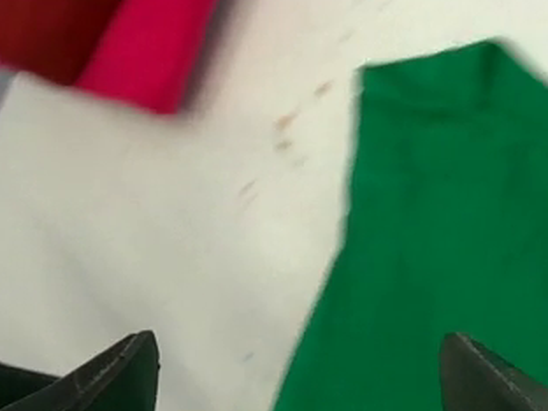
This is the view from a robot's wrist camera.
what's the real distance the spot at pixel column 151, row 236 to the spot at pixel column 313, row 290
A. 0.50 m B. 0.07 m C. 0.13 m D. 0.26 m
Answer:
C
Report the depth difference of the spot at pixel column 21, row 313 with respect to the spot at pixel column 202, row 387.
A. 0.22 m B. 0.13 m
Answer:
B
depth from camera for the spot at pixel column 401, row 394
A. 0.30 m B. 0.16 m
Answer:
A
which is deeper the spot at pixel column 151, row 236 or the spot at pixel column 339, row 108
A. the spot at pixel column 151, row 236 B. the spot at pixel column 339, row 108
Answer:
A
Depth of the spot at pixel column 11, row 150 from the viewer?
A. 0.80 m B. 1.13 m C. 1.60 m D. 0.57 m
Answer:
D
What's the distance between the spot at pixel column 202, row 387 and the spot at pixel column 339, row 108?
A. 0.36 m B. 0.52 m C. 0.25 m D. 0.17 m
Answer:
D
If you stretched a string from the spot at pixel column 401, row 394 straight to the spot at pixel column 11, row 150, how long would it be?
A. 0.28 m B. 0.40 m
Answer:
B
